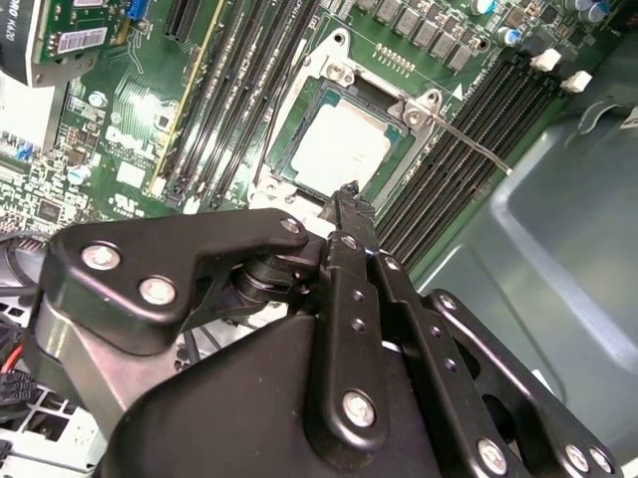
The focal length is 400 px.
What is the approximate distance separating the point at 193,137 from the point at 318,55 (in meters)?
0.08

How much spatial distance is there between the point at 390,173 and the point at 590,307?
0.11 metres

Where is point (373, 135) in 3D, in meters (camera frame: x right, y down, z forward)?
(0.029, -0.051, 0.203)

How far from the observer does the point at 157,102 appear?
199 mm

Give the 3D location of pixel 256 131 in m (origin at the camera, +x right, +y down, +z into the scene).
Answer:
(-0.032, -0.054, 0.206)

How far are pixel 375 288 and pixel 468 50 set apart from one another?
13.9cm

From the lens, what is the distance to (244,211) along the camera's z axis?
0.11 meters

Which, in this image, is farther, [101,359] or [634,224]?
[634,224]

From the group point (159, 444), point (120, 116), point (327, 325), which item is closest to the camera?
point (159, 444)

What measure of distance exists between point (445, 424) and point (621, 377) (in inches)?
3.88

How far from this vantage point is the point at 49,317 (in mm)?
70

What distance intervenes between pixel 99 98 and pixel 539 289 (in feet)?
0.75

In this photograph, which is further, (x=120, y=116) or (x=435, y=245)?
(x=435, y=245)

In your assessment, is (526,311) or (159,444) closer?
(159,444)

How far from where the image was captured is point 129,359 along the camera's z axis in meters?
0.07

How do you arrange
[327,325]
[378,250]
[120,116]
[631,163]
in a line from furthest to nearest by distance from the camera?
[120,116], [631,163], [378,250], [327,325]

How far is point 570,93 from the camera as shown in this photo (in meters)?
0.19

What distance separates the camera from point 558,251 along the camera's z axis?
6.98 inches

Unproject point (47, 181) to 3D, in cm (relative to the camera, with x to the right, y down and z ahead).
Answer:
(-15.2, -3.1, 22.0)

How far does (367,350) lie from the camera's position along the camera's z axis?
3.15 inches

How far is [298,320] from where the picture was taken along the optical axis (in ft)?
0.29

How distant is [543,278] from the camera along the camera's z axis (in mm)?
175

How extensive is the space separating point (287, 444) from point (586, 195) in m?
0.18
